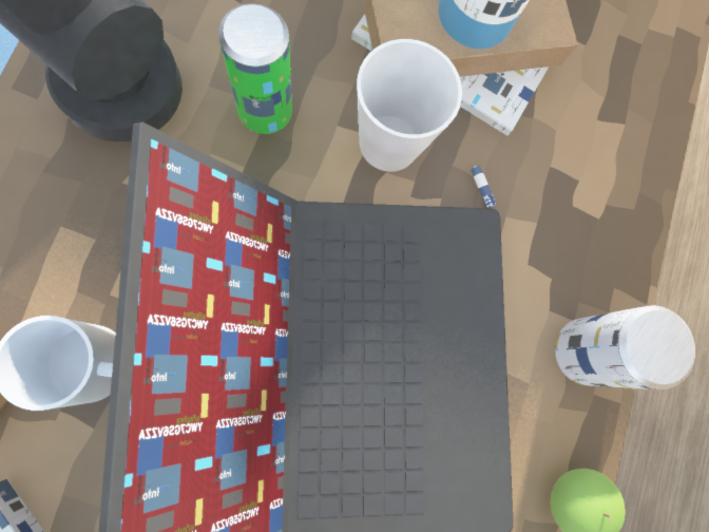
Q1. Tell me the distance from the viewpoint to the laptop seen at [302, 360]. Answer in cm.
A1. about 50.5 cm

Q2. From the camera, how far is the cup seen at [404, 101]? Answer in cm.
A2. about 54.0 cm

Q3. What's the depth of the can seen at [627, 349] in this frame? Answer in cm.
A3. about 42.2 cm

Q4. How much distance separates the camera from the battery seen at [483, 187]? Answer in cm.
A4. about 55.5 cm

Q5. How much more distant than the spot at [69, 50] is the spot at [177, 81]? Answer in cm.
A5. about 13.2 cm

Q6. Tell me how far into the scene the spot at [225, 449] sits, measured from the camera. Answer in cm.
A6. about 41.5 cm

